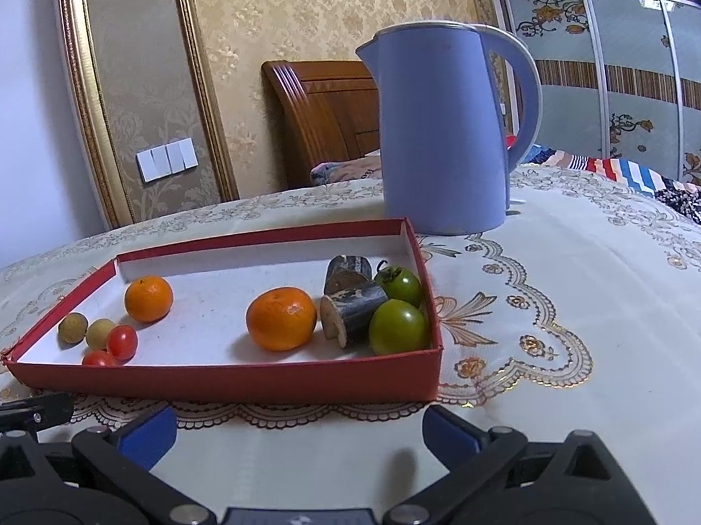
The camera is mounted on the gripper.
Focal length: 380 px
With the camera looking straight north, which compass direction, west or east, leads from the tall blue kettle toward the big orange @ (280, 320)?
west
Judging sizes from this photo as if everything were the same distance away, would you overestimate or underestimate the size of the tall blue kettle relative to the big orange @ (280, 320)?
underestimate
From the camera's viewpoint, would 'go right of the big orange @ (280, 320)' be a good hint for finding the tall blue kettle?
yes
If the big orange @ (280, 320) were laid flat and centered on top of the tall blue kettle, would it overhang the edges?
no
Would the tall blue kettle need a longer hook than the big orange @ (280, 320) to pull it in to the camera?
yes
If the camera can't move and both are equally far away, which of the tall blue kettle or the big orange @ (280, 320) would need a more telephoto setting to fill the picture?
the big orange
